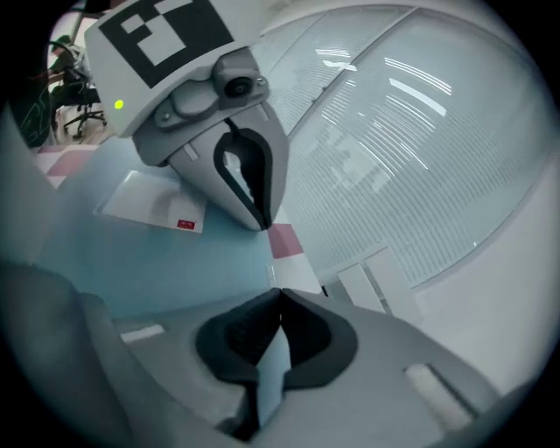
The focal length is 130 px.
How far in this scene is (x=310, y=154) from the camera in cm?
71.5

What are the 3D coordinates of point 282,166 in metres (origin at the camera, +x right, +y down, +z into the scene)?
(0.001, -0.051, 0.111)

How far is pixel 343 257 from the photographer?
572mm

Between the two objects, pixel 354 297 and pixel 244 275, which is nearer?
pixel 244 275

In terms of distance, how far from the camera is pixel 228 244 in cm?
12.0

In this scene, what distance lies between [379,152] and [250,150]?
61.0 centimetres

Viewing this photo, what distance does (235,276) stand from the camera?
4.21 inches

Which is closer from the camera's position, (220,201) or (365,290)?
(220,201)

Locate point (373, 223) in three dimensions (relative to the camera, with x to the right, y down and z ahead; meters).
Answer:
(0.385, -0.001, 0.484)

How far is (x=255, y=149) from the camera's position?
106 mm

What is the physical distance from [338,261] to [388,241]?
0.244 meters

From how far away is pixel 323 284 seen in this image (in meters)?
0.610

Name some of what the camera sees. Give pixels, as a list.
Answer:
- pouch (156, 203)

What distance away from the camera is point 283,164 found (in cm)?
11.1

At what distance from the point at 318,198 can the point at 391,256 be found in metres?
0.439

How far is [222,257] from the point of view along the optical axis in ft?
0.362

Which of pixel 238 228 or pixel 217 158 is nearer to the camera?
pixel 217 158

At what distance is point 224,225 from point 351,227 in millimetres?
566
